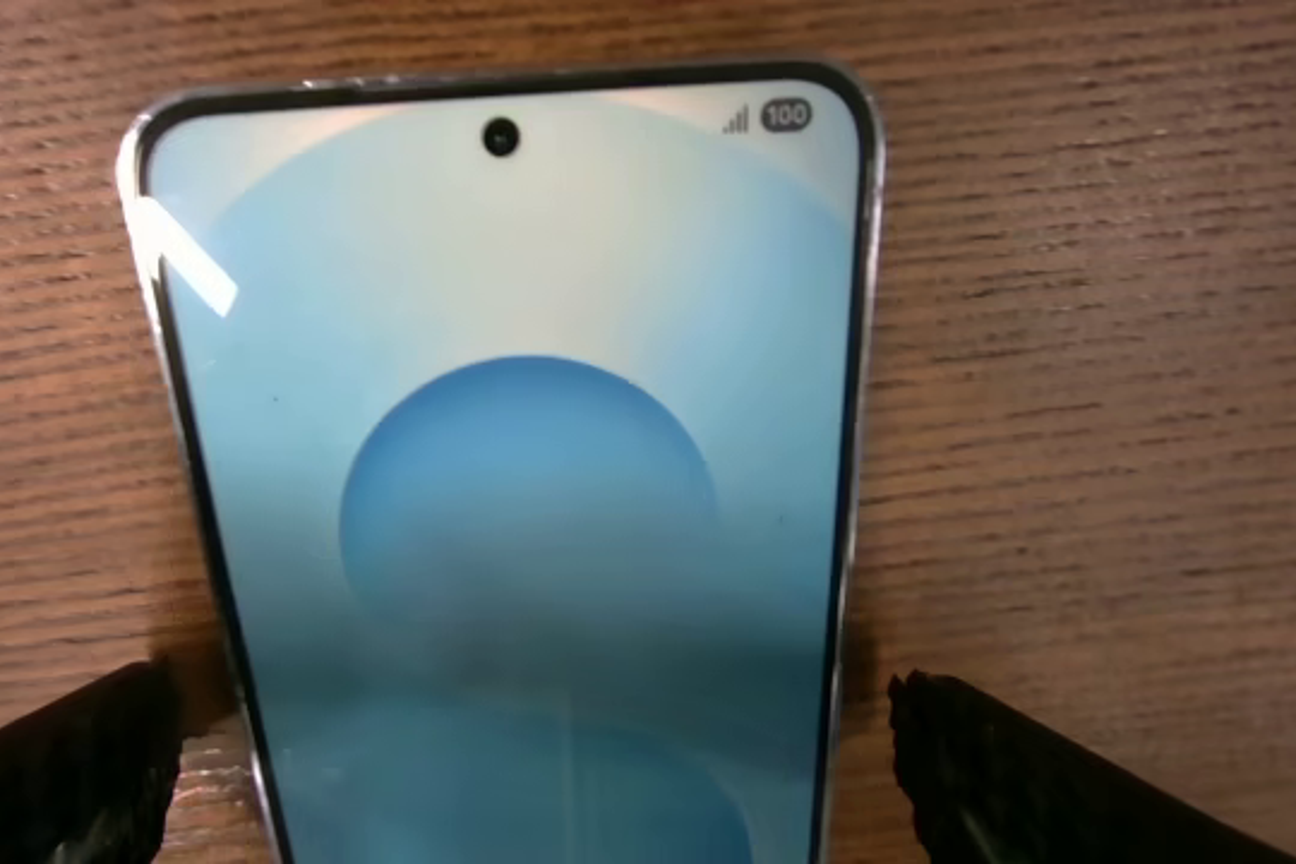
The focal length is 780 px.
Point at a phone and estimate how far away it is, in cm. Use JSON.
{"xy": [507, 284], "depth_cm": 7.7}
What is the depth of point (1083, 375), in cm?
9.2
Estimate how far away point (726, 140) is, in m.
0.074
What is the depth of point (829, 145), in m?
0.075
